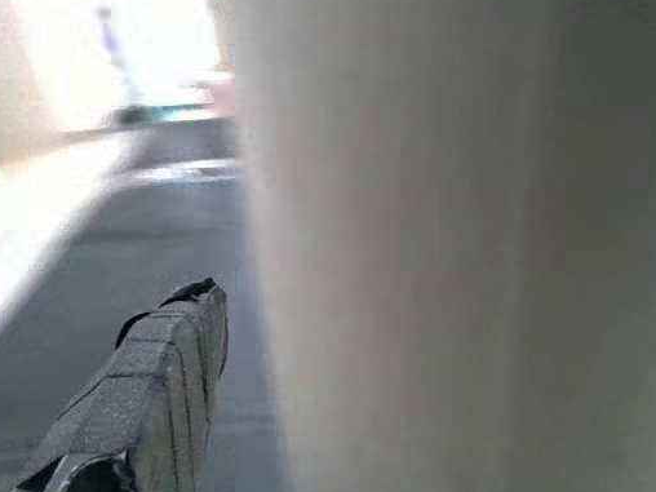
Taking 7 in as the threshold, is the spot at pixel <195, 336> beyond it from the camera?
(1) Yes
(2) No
(2) No
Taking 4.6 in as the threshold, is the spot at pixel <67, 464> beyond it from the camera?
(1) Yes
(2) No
(2) No
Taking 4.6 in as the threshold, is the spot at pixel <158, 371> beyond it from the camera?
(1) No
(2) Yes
(1) No
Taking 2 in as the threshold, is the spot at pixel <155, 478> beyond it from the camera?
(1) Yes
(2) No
(1) Yes
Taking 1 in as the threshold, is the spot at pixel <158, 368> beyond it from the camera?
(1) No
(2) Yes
(2) Yes
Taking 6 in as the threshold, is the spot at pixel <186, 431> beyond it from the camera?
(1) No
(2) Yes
(1) No
